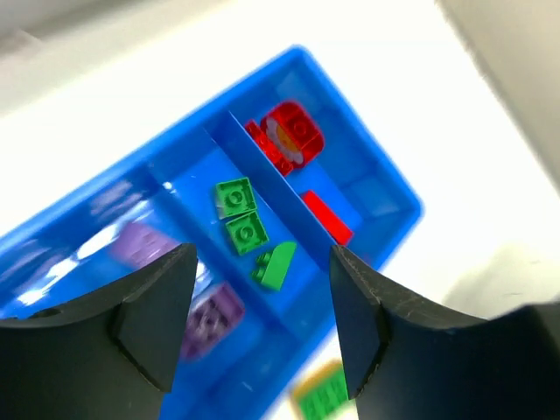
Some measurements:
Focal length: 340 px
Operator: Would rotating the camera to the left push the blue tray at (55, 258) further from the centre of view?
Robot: No
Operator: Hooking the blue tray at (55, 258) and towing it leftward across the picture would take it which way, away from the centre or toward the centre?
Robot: Away from the centre
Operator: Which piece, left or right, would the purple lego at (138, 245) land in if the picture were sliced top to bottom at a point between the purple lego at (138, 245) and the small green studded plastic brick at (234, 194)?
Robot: Left
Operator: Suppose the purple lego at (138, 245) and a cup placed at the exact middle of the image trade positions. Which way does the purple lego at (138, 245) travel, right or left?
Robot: Right
